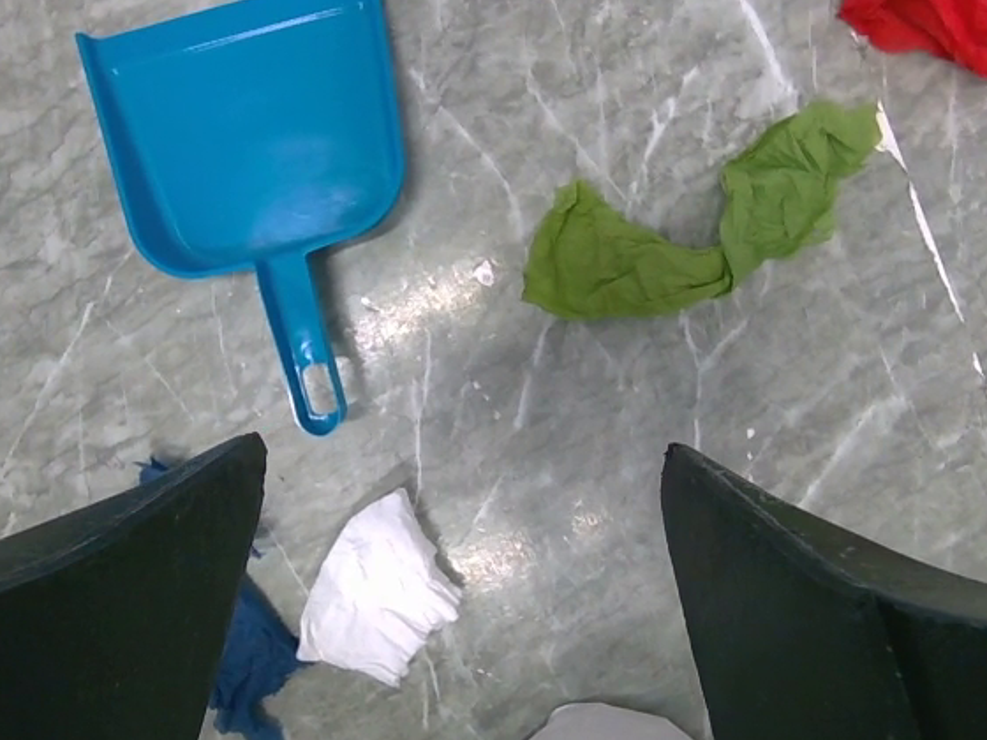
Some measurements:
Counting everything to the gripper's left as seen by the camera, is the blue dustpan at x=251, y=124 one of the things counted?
yes
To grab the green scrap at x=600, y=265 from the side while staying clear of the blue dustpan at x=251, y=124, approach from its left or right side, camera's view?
right
